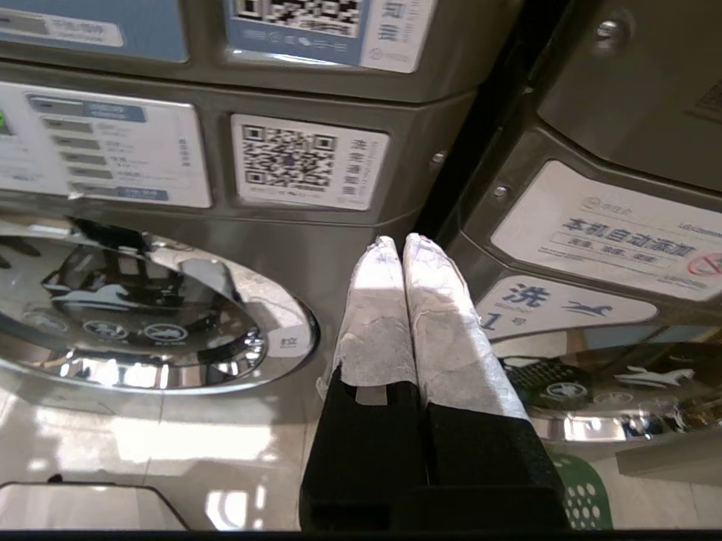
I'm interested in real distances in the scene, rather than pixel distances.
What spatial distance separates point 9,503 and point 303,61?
86.2cm

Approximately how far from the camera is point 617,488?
1.279m

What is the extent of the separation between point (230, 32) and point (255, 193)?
13.7cm

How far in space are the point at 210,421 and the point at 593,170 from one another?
1.010 meters

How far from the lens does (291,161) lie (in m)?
0.337

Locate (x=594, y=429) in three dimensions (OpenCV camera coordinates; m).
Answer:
(0.399, 0.272, 0.835)

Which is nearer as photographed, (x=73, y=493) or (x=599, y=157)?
(x=599, y=157)

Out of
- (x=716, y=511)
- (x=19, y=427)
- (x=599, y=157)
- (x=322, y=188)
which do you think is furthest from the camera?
(x=716, y=511)

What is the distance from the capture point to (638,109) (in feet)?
0.860

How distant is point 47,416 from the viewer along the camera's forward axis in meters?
1.070

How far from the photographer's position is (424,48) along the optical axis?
0.257 metres

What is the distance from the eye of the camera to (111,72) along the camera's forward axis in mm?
263

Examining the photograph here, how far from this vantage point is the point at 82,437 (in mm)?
1062

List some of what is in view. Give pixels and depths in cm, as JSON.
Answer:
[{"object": "round shiny washer door", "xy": [95, 312], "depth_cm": 59.6}]

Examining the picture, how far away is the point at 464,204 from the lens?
1.361 feet

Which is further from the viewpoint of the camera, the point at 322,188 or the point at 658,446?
the point at 658,446

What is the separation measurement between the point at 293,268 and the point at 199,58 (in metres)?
0.242

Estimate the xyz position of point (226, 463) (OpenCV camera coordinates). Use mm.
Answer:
(-300, 430, 1089)
